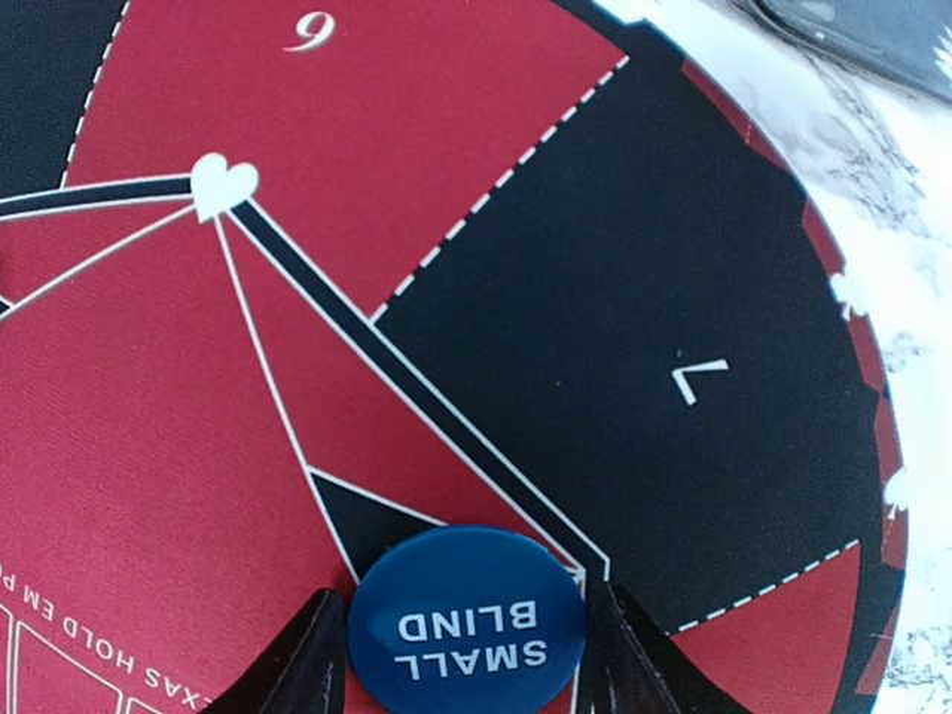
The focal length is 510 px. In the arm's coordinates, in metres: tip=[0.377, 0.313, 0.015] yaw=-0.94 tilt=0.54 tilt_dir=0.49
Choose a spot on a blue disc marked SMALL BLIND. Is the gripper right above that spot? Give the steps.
Blue disc marked SMALL BLIND: at (464, 618)
Going straight down, the gripper lands at: (469, 613)
Gap right in the image ≈ -0.001 m
Gap up in the image ≈ 0.000 m
Image right, in the arm's axes = (cos(yaw), sin(yaw)) = (cos(-0.94), sin(-0.94)) = (0.590, -0.808)
Image up, in the arm's axes = (-sin(yaw), cos(yaw)) = (0.808, 0.590)
Move = gap right · image right + gap up · image up = -0.001 · (0.590, -0.808) + 0.000 · (0.808, 0.590) = (-0.001, 0.001) m
Goal = tip + move = (0.377, 0.313) + (-0.001, 0.001) = (0.376, 0.314) m
Length of the move = √((-0.001)² + 0.001²) = 0.001 m
Lined up (within 0.02 m)? 0.001 < 0.02, so yes
